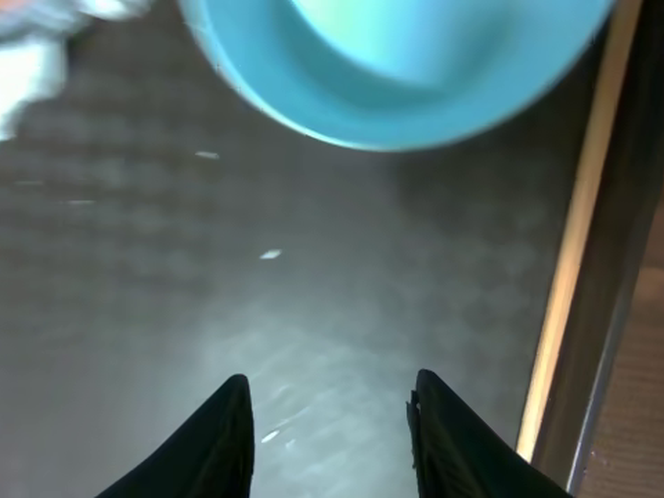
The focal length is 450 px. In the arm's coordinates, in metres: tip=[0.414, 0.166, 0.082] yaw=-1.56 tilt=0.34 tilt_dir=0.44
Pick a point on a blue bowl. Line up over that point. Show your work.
Blue bowl: at (385, 75)
Spot straight below the gripper: (357, 307)
Gap right in the image ≈ 0.009 m
Gap up in the image ≈ 0.090 m
Image right, in the arm's axes = (cos(yaw), sin(yaw)) = (cos(-1.56), sin(-1.56)) = (0.011, -1.000)
Image up, in the arm's axes = (-sin(yaw), cos(yaw)) = (1.000, 0.011)
Move = gap right × image right + gap up × image up = 0.009 × (0.011, -1.000) + 0.090 × (1.000, 0.011) = (0.090, -0.008) m
New position = tip + move = (0.414, 0.166) + (0.090, -0.008) = (0.504, 0.158) m
Distance to move = √(0.090² + (-0.008)²) = 0.090 m
Lined up before the move (within 0.02 m)? 0.090 ≥ 0.02, so no
